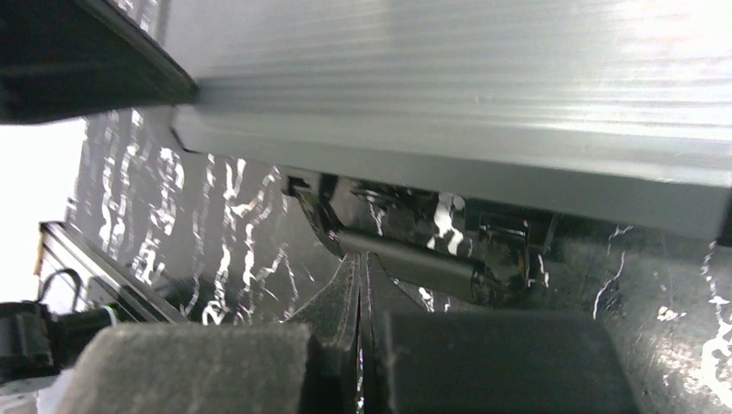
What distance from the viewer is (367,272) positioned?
0.388ft

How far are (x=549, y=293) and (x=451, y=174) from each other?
110 mm

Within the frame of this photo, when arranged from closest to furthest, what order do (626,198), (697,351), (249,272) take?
(626,198) → (697,351) → (249,272)

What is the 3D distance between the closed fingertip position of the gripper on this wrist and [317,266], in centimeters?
13.7

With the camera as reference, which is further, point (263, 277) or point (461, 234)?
point (263, 277)

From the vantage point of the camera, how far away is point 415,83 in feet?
0.410

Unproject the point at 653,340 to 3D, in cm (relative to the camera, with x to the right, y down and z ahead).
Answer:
(12.8, 5.8, 16.5)

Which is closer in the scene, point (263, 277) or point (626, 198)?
point (626, 198)

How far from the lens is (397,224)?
0.791 ft

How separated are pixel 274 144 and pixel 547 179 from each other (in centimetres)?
11.2

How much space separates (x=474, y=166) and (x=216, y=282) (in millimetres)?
305

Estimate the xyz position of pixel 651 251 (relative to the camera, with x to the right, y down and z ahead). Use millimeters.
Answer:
(128, 18, 167)

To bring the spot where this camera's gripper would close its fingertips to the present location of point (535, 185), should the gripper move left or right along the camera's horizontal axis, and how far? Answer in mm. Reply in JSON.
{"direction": "right", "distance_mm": 50}

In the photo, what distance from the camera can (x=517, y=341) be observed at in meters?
0.032

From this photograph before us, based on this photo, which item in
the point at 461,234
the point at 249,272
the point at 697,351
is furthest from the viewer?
the point at 249,272

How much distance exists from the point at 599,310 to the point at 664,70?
0.128 m

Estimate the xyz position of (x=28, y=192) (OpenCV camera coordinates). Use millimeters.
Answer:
(-541, -29, 592)

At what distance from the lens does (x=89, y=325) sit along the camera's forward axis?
0.414 m

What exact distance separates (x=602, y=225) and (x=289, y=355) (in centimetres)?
18.6

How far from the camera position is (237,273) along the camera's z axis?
13.07 inches

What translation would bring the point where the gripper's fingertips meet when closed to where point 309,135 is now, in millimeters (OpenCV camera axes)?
(-21, -49, 2)

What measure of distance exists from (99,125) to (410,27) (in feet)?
1.787

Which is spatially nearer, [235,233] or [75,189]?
[235,233]

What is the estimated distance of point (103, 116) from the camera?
50.4cm

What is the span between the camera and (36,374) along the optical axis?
1.164ft

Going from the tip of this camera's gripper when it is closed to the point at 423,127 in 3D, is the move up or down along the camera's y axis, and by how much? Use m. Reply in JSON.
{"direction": "up", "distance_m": 0.047}

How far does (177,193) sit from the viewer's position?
1.284ft
